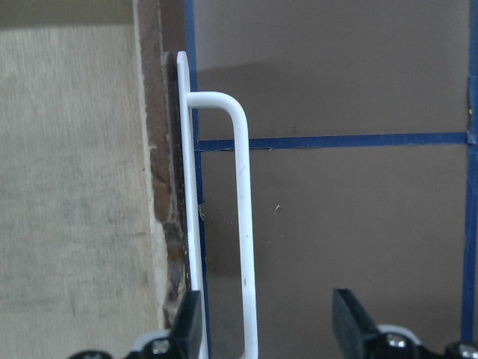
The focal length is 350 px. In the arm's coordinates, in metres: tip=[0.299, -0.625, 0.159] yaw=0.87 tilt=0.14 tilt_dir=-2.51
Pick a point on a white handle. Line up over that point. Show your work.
White handle: pixel (190, 100)
Spot straight below the gripper: (277, 233)
Error right in the picture ≈ -0.038 m
Error up in the picture ≈ 0.098 m
Picture right, in the arm's axes = (cos(yaw), sin(yaw)) = (cos(0.87), sin(0.87)) = (0.645, 0.764)
Picture up, in the arm's axes = (-sin(yaw), cos(yaw)) = (-0.764, 0.645)
Move = error right * picture right + error up * picture up = -0.038 * (0.645, 0.764) + 0.098 * (-0.764, 0.645) = (-0.099, 0.034) m
Target = tip + move = (0.299, -0.625) + (-0.099, 0.034) = (0.200, -0.591) m
Distance to move = sqrt((-0.099)^2 + 0.034^2) = 0.105 m
Already lined up (within 0.02 m)? 0.105 >= 0.02, so no
